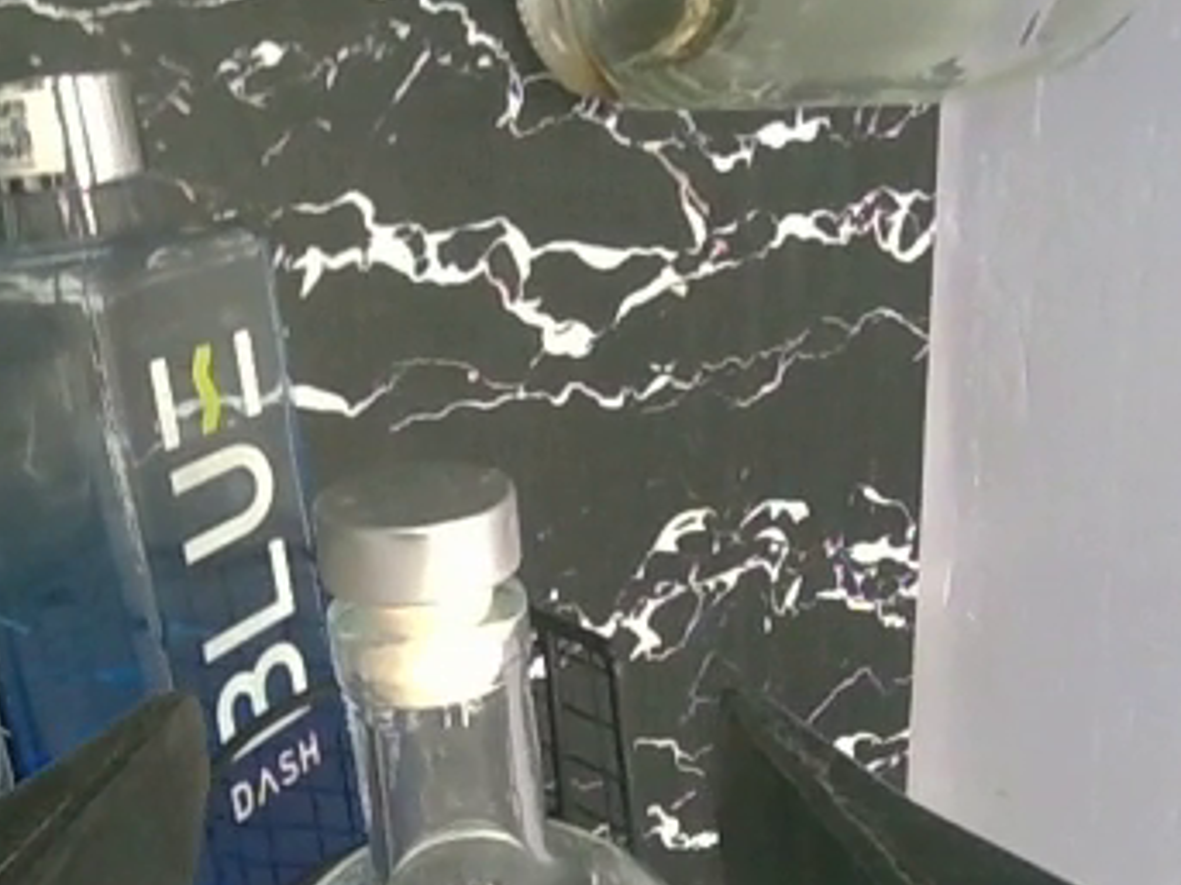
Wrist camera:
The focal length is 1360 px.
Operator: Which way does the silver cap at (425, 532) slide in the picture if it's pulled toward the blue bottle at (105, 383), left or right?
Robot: Left.
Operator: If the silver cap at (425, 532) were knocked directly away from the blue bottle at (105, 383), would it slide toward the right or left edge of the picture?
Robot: Right.
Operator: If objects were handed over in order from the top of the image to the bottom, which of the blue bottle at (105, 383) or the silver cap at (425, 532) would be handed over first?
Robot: The blue bottle.
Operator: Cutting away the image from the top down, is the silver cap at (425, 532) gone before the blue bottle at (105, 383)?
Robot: No.
